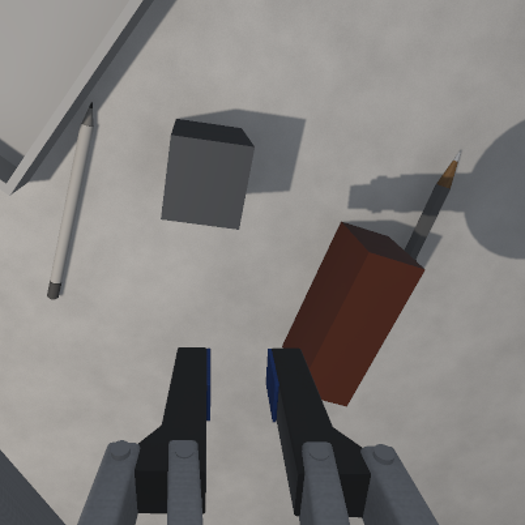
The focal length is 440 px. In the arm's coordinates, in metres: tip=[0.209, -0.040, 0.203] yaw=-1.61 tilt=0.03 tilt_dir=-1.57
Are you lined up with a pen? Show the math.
Pen: pixel (71, 203)
Spot straight below the gripper: (215, 205)
Gap right in the picture ≈ -0.098 m
Gap up in the picture ≈ 0.004 m
Picture right, in the arm's axes = (cos(yaw), sin(yaw)) = (cos(-1.61), sin(-1.61)) = (-0.039, -0.999)
Picture up, in the arm's axes = (-sin(yaw), cos(yaw)) = (0.999, -0.039)
Move = gap right × picture right + gap up × picture up = -0.098 × (-0.039, -0.999) + 0.004 × (0.999, -0.039) = (0.008, 0.098) m
Target = tip + move = (0.209, -0.040) + (0.008, 0.098) = (0.217, 0.058) m
Length of the move = √(0.008² + 0.098²) = 0.098 m
Lined up (within 0.02 m)? 0.098 ≥ 0.02, so no
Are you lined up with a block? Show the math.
Block: pixel (206, 174)
Spot straight below the gripper: (215, 205)
Gap right in the picture ≈ -0.008 m
Gap up in the picture ≈ 0.039 m
Picture right, in the arm's axes = (cos(yaw), sin(yaw)) = (cos(-1.61), sin(-1.61)) = (-0.039, -0.999)
Picture up, in the arm's axes = (-sin(yaw), cos(yaw)) = (0.999, -0.039)
Move = gap right × picture right + gap up × picture up = -0.008 × (-0.039, -0.999) + 0.039 × (0.999, -0.039) = (0.039, 0.006) m
Target = tip + move = (0.209, -0.040) + (0.039, 0.006) = (0.248, -0.034) m
Length of the move = √(0.039² + 0.006²) = 0.039 m
Lined up (within 0.02 m)? 0.039 ≥ 0.02, so no
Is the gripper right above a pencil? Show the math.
Pencil: pixel (431, 210)
Spot straight below the gripper: (215, 205)
Gap right in the picture ≈ 0.148 m
Gap up in the picture ≈ -0.003 m
Picture right, in the arm's axes = (cos(yaw), sin(yaw)) = (cos(-1.61), sin(-1.61)) = (-0.039, -0.999)
Picture up, in the arm's axes = (-sin(yaw), cos(yaw)) = (0.999, -0.039)
Move = gap right × picture right + gap up × picture up = 0.148 × (-0.039, -0.999) + (-0.003) × (0.999, -0.039) = (-0.009, -0.148) m
Target = tip + move = (0.209, -0.040) + (-0.009, -0.148) = (0.200, -0.188) m
Length of the move = √((-0.009)² + (-0.148)²) = 0.148 m
Lined up (within 0.02 m)? 0.148 ≥ 0.02, so no
